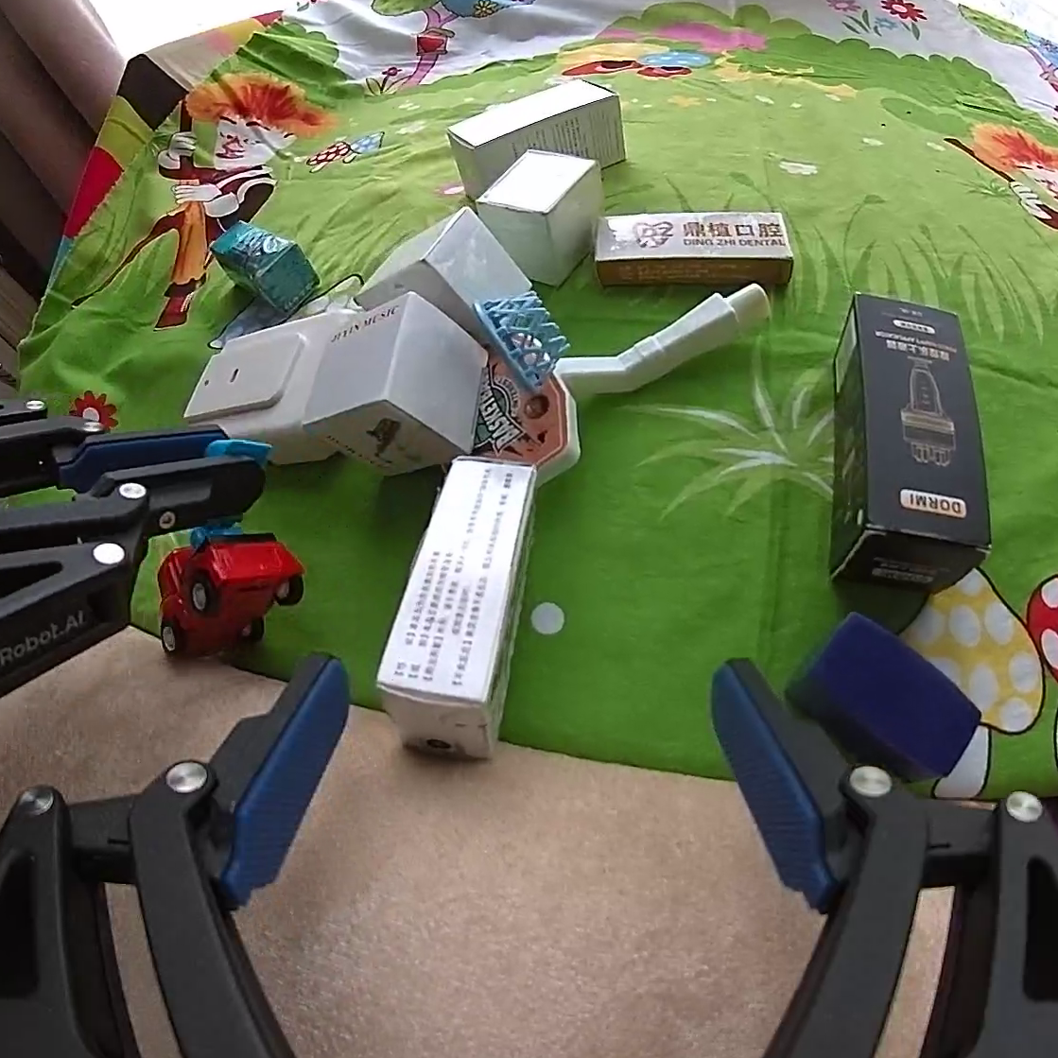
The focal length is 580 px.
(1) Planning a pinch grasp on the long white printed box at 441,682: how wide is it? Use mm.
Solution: About 26 mm.
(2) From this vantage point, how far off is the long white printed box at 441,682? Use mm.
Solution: About 112 mm.
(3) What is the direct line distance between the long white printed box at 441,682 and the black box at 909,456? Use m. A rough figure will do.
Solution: I'd say 0.13 m.
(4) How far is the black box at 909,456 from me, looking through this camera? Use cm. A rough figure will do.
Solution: 13 cm or so.
